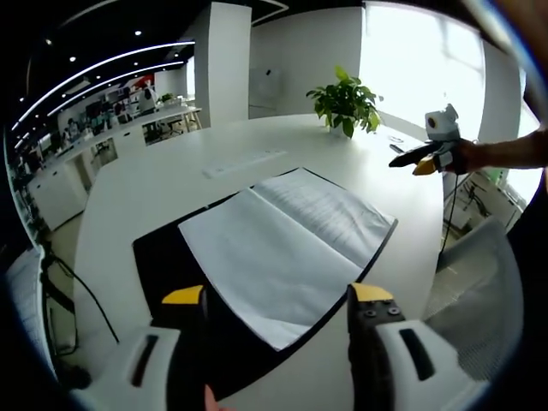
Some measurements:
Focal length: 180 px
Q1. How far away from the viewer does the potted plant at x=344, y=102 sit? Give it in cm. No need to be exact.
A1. 72 centimeters.

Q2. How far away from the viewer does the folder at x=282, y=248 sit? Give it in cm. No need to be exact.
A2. 29 centimeters.

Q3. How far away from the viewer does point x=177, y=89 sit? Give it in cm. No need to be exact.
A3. 506 centimeters.

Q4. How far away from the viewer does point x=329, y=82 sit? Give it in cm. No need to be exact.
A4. 216 centimeters.

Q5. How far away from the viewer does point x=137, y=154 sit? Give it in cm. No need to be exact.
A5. 67 centimeters.

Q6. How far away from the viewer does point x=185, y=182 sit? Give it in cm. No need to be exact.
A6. 46 centimeters.

